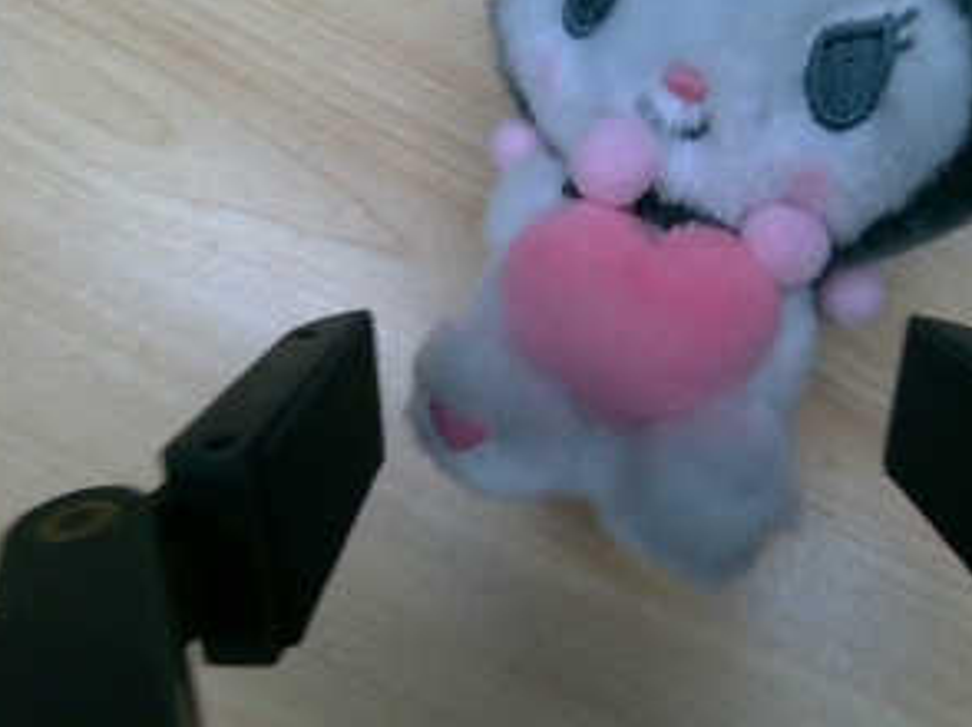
- Can you estimate how wide the pink heart at <652, 266> actually is (millimetres)?
- About 30 millimeters
- What is the distance between the camera and the pink heart at <652, 266> (millimetres)?
- About 78 millimeters
